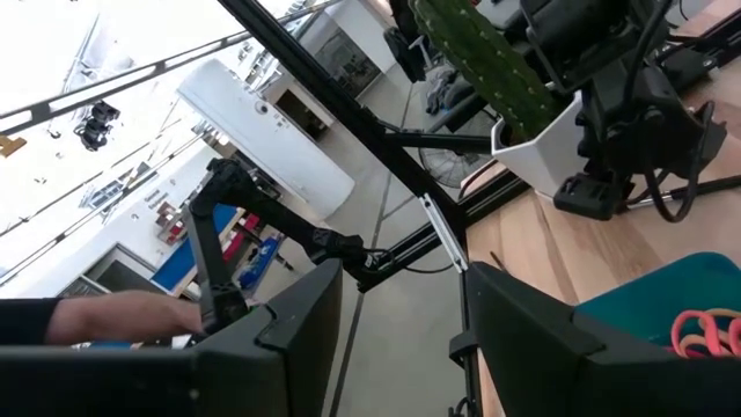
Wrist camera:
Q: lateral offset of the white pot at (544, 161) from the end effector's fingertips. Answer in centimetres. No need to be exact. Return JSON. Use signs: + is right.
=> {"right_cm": 21}
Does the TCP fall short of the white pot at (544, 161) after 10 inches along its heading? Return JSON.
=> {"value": true}
